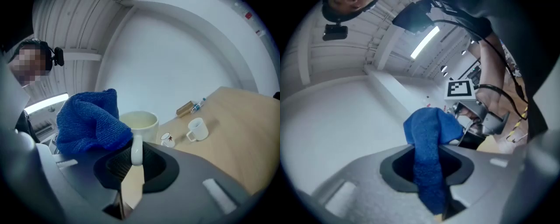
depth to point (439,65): 3.9 m
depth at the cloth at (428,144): 0.1 m
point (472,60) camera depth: 3.0 m
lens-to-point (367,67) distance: 1.1 m
